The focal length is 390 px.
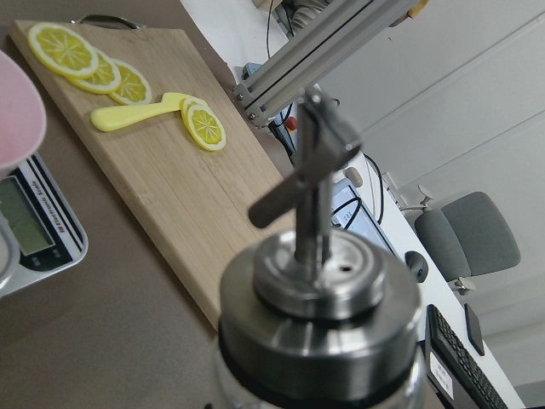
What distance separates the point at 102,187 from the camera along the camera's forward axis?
1.106ft

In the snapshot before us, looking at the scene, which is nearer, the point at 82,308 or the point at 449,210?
the point at 82,308

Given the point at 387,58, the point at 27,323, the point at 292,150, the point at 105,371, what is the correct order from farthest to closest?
the point at 387,58, the point at 292,150, the point at 105,371, the point at 27,323

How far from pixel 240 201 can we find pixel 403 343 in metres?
0.305

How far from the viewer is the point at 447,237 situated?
2.116 metres

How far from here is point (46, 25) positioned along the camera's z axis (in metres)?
0.343

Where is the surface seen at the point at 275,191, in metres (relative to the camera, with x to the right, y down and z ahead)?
(0.001, -0.005, 0.162)

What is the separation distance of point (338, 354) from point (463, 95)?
232.9cm

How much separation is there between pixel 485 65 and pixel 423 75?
0.307 meters

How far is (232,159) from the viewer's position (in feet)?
1.550

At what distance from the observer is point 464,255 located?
2091 millimetres

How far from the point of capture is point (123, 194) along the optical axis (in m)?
0.342

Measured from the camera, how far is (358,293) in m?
0.159

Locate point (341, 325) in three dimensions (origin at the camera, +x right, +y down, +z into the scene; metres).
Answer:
(0.027, 0.049, 0.156)

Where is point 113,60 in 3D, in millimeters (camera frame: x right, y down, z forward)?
(-158, -141, 389)

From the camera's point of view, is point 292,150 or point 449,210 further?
point 449,210

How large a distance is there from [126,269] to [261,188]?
0.702 ft

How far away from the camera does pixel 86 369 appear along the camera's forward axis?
26.0cm

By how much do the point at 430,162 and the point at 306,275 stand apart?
7.785 feet

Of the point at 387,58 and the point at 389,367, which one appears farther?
the point at 387,58

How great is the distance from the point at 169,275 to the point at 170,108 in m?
0.181

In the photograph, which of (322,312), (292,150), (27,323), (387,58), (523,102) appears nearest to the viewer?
(322,312)

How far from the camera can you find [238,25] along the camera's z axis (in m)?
1.003
